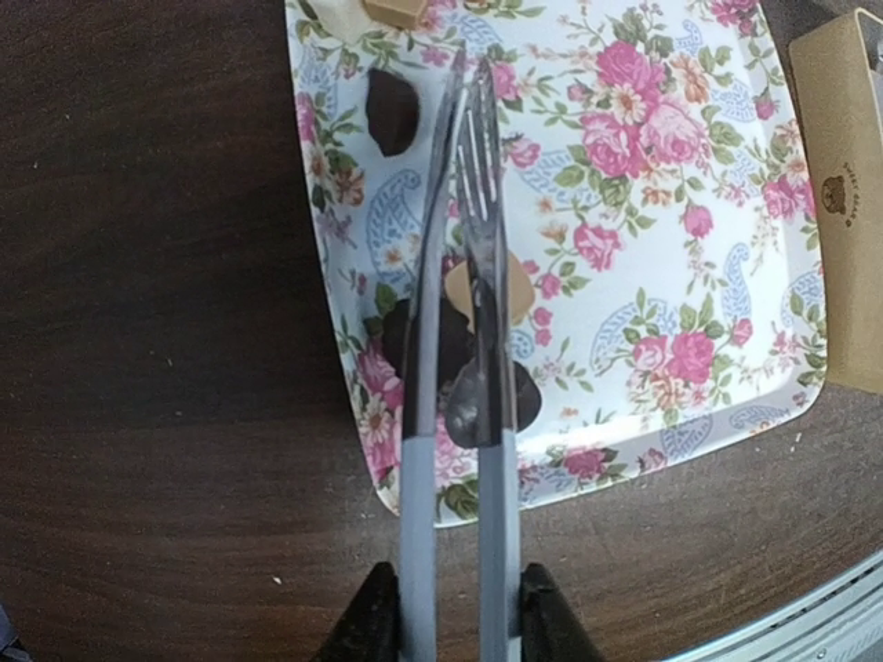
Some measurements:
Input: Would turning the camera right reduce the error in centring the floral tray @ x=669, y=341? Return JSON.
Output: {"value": "yes"}
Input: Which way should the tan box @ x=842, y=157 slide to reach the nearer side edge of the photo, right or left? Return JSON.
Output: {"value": "right"}
